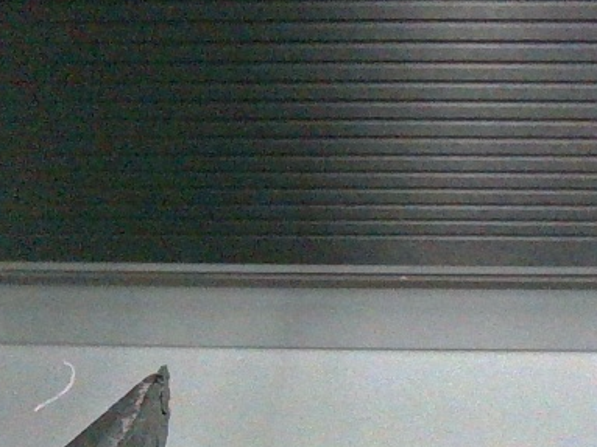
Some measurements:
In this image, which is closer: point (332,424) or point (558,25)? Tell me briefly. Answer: Point (558,25) is closer to the camera.
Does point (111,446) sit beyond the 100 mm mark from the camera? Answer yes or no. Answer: no
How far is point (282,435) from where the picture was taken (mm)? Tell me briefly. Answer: It's about 826 mm away.
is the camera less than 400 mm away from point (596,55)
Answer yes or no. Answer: no
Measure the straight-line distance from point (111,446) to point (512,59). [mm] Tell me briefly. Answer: It comes to 708 mm.
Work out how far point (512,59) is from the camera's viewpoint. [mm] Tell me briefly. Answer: I'd estimate 702 mm.
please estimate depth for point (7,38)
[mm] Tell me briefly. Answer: Roughly 749 mm.
